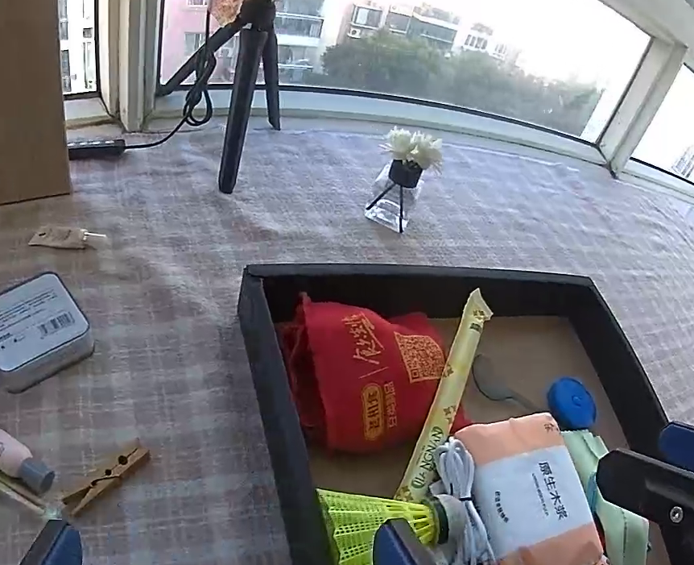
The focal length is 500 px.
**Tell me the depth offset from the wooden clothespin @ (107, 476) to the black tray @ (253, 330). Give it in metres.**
0.076 m.

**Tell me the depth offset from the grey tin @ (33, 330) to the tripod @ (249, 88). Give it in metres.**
0.162 m.

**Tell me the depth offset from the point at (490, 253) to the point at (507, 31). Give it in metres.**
0.147 m.

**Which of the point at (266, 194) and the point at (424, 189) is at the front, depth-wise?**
The point at (266, 194).

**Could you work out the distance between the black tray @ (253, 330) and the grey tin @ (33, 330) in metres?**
0.142 m.

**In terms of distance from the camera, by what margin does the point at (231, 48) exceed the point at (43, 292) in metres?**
0.171 m.

